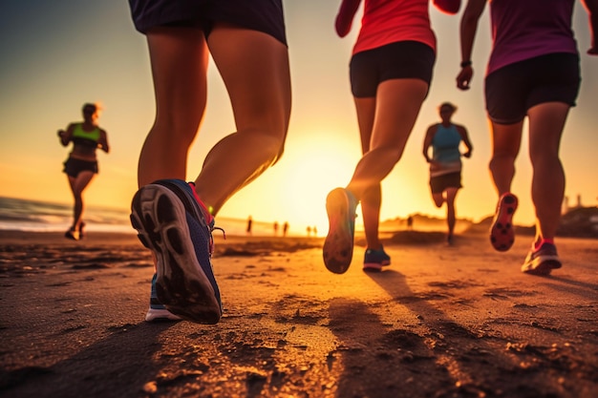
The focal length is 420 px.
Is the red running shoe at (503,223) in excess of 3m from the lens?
no
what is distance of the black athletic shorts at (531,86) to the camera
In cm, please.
181.4cm
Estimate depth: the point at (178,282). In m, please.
0.869m
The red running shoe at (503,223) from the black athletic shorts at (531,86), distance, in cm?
60.0cm
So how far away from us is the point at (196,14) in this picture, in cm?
105.7cm
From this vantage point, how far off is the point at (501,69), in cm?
191.0cm
